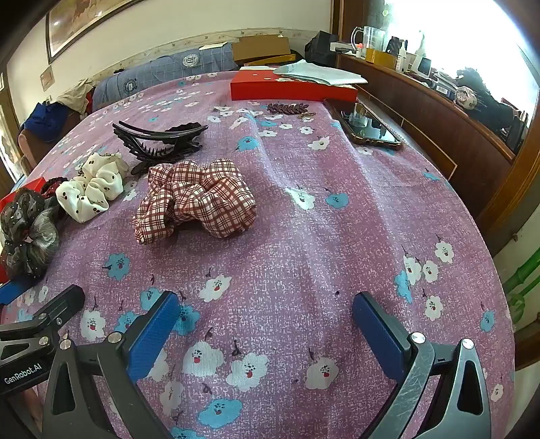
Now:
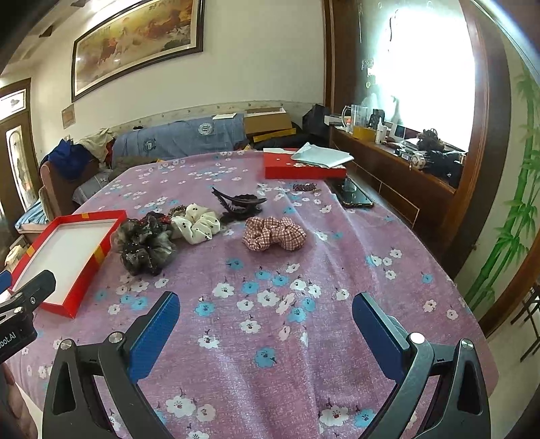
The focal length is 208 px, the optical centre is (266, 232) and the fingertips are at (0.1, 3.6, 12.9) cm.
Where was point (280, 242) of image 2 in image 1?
[195, 222]
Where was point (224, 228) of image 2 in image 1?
[132, 186]
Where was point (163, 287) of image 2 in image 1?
[43, 302]
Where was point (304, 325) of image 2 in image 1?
out of view
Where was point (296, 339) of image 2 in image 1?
out of view
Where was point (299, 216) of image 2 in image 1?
[263, 155]
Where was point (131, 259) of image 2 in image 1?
[10, 262]
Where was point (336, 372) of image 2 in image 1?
out of view
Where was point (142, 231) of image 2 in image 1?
[12, 221]
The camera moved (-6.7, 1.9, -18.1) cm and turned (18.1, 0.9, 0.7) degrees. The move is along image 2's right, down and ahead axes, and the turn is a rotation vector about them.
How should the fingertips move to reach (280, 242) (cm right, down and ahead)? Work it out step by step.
Same point in image 1: (195, 222)
Lens distortion: small
Without the rotation = (195, 222) rotated by (-18.1, -0.9, -0.7) degrees = (189, 290)
Shift in x = 189 - 280 = -91 px
Pixels from centre = 189 - 266 = -77 px
Depth = (focal length × move right - pixels from centre × move ahead) / shift = (208 × (-6.7) - (-77) × (-18.1)) / (-91) = (-1393.6 - 1393.7) / (-91) = -2787.3 / (-91) = 30.6 cm
Right of the camera = (x - centre x) × depth / focal length = (280 - 266) × 30.6 / 208 = 2.1 cm
Down from the camera = (y - centre y) × depth / focal length = (242 - 232) × 30.6 / 208 = 1.5 cm
From the fingertips = (right, down, depth) - fingertips = (2.1, 1.5, 30.6) - (0.1, 3.6, 12.9) = (2.0, -2.1, 17.7) cm
Between the fingers? no
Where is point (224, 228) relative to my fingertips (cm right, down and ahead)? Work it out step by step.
Same point in image 1: (132, 186)
Lens distortion: too large to triangulate
Depth by eye ≈ 36.3 cm
Right of the camera ≈ -7.5 cm
Down from the camera ≈ -0.8 cm
From the fingertips = (right, down, depth) - fingertips = (-7.5, -0.8, 36.3) - (0.1, 3.6, 12.9) = (-7.6, -4.4, 23.4) cm
Between the fingers? no
